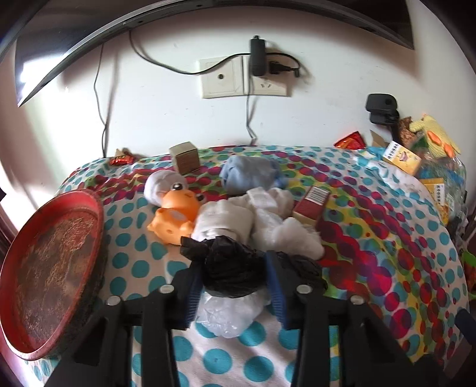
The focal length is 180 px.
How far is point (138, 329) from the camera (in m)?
0.128
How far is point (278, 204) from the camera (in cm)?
20.6
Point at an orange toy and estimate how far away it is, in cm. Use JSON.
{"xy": [172, 222], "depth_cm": 18.1}
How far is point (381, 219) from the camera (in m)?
0.208
